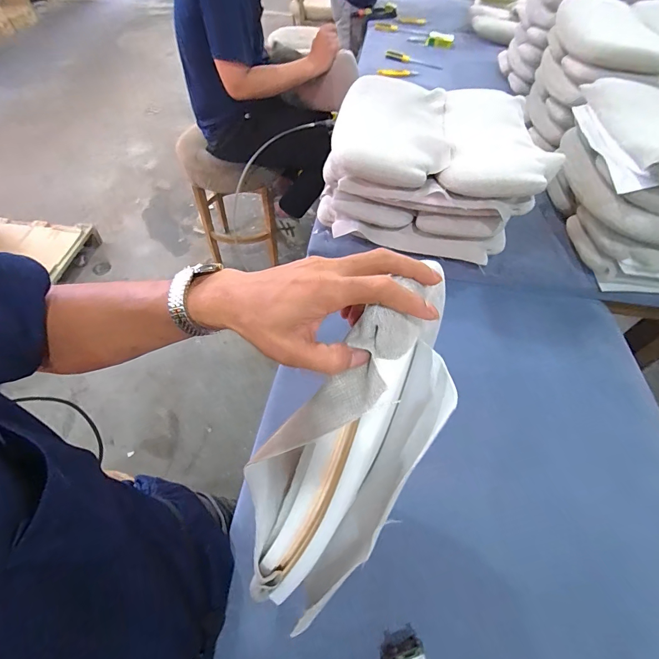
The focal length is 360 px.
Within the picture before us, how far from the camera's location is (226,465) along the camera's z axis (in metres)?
1.367

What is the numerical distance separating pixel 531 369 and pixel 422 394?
0.588m

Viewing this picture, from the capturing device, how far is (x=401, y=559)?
55.9 centimetres

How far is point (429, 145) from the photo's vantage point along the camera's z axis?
75.9cm

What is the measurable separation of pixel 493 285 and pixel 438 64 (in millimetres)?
1326

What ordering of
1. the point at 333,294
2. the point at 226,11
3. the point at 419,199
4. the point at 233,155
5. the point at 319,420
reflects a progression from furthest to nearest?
the point at 233,155 > the point at 226,11 > the point at 419,199 > the point at 319,420 > the point at 333,294

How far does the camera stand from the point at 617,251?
781 mm

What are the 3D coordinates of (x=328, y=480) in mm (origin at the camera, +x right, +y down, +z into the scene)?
(-1, 140, 337)

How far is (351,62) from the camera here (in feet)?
3.943

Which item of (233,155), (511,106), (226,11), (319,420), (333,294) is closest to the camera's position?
(333,294)

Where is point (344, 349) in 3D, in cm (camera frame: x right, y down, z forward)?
(1.0, 1.4, 25.8)

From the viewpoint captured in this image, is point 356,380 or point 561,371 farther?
point 561,371

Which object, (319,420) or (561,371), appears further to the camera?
(561,371)

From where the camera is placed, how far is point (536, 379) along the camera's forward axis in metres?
0.752

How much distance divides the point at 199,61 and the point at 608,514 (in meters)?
1.583

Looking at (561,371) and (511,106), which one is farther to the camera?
(511,106)

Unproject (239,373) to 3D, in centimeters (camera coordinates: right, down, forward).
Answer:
(-37.7, 18.2, 151.8)

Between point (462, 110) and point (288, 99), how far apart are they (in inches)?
27.25

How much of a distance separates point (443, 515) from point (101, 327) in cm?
56.9

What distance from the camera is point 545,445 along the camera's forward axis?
2.185ft

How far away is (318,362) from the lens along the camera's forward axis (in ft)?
0.837

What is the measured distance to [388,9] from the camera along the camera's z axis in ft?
6.504

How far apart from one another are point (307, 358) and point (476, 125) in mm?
829
